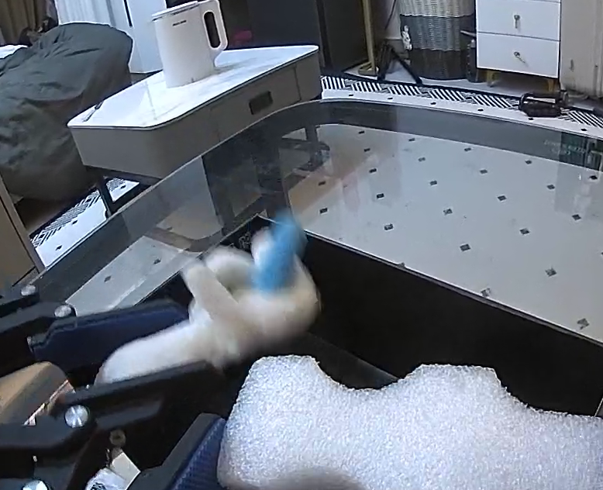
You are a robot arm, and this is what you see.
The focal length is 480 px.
does the spot at (31, 145) exceed 60 cm in distance from the camera
(Y/N) -> Y
does the white foam block at pixel (418, 456) exceed 4 cm in distance from the camera
(Y/N) -> Y
does the spot at (186, 254) exceed 60 cm in distance from the camera
(Y/N) -> N
does the spot at (253, 92) exceed 220 cm in distance from the camera
(Y/N) -> N
does the spot at (360, 344) exceed 15 cm in distance from the camera
(Y/N) -> Y
does the spot at (346, 488) exceed 4.9 cm in distance from the camera
(Y/N) -> Y
How far is the spot at (54, 313) from me, looking through this camera (cm)? A rough figure will do. Reply in plain English. -> The range from the camera to the spot at (54, 313) is 16 cm.
